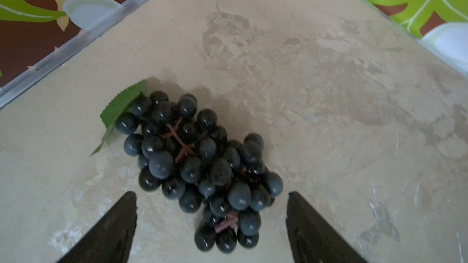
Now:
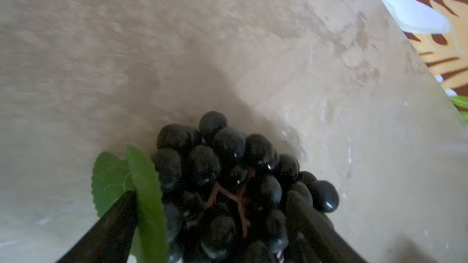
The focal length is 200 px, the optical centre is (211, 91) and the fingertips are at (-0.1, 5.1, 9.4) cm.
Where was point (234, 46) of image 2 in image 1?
[324, 127]
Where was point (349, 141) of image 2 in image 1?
[458, 237]
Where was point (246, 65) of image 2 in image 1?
[334, 143]
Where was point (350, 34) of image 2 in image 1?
[445, 126]
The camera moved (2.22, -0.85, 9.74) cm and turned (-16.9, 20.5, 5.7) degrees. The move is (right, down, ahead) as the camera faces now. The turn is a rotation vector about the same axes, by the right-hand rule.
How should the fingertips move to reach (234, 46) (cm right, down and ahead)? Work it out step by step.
Same point in image 1: (324, 127)
Lens distortion: small, but non-square pixels can throw off triangulation
Estimated depth ≈ 16.1 cm
Right of the camera ≈ 1.8 cm
Down from the camera ≈ -3.4 cm
From the fingertips = (right, down, depth) - fingertips = (1.8, -3.4, 16.1) - (-0.1, 5.1, 9.4) = (1.9, -8.5, 6.7) cm
Would the fingertips close on that exact spot? no
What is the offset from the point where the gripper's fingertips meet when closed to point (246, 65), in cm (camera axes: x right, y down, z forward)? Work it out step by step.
Same point in image 1: (334, 143)
Lens distortion: small
Corrected for the turn = (334, 143) rotated by (16.9, -20.5, -5.7) degrees = (249, 72)
Disparity in y = 72 - 65 = 7 px, too small to triangulate
Estimated depth ≈ 16.4 cm
Right of the camera = (x - centre x) * depth / focal length = (246 - 211) * 16.4 / 200 = 2.9 cm
Down from the camera = (y - centre y) * depth / focal length = (65 - 91) * 16.4 / 200 = -2.1 cm
From the fingertips = (right, down, depth) - fingertips = (2.9, -2.1, 16.4) - (-0.1, 5.1, 9.4) = (3.0, -7.2, 7.0) cm
Would the fingertips close on that exact spot? no
